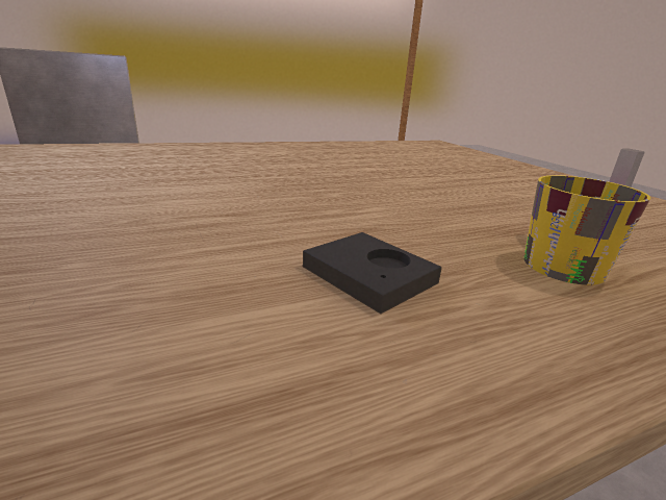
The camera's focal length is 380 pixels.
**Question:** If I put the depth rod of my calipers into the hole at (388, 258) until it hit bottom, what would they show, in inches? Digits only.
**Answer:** 0.3

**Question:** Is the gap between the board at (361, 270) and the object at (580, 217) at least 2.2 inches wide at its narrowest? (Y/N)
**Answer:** Y.

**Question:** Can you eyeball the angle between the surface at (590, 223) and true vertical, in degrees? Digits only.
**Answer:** 5

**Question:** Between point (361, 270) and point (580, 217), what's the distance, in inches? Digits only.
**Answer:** 6.8

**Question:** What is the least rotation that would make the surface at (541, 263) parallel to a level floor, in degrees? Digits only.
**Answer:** 85

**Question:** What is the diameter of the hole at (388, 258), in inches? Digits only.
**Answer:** 1.4

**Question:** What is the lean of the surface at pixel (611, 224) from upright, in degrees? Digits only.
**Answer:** 5

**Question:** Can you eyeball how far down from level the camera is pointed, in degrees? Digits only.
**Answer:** 25

